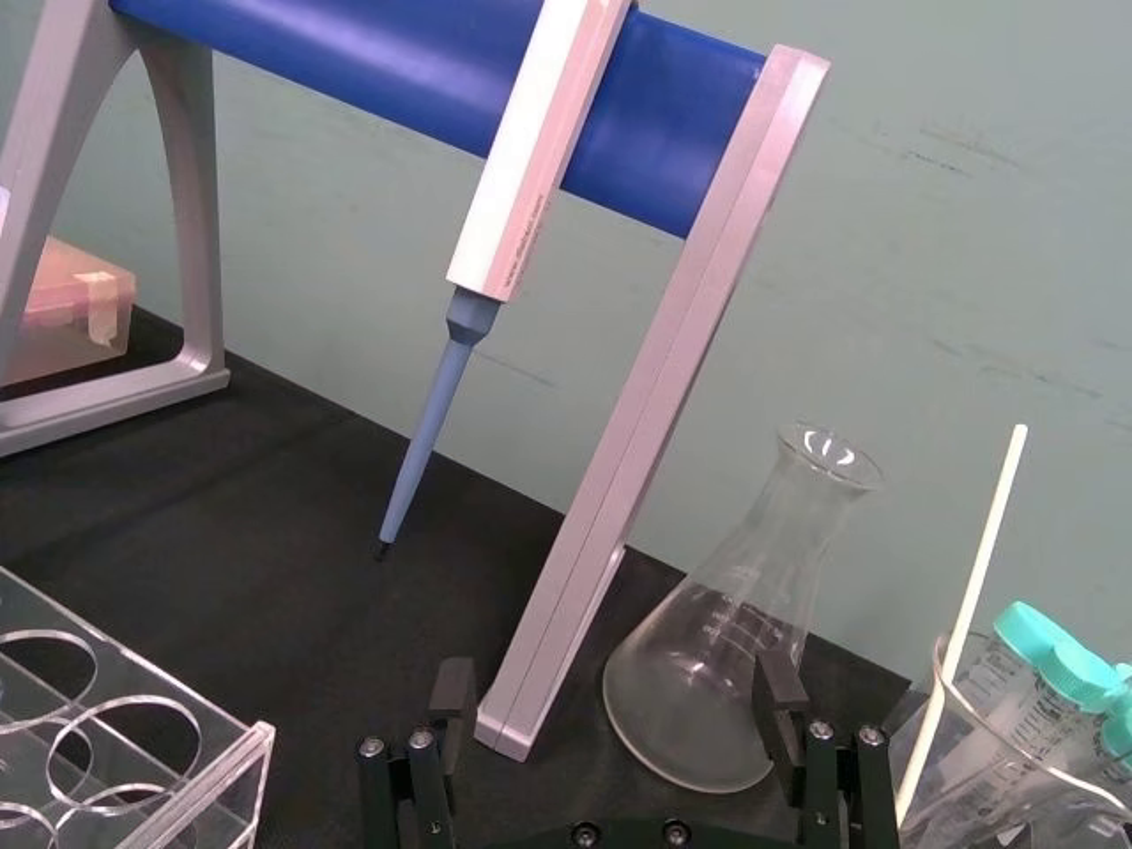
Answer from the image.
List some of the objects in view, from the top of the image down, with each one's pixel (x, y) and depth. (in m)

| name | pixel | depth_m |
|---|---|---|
| pipette | [565, 61] | 0.217 |
| blue pipette stand | [669, 99] | 0.241 |
| glass beaker | [678, 690] | 0.280 |
| glass beaker | [975, 784] | 0.242 |

